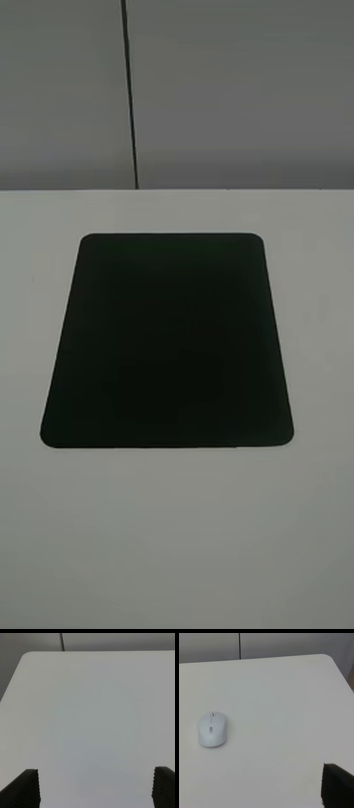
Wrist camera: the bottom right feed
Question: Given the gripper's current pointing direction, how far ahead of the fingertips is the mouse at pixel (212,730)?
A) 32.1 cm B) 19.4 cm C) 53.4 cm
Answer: A

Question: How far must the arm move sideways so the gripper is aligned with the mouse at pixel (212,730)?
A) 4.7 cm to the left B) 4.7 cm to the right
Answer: A

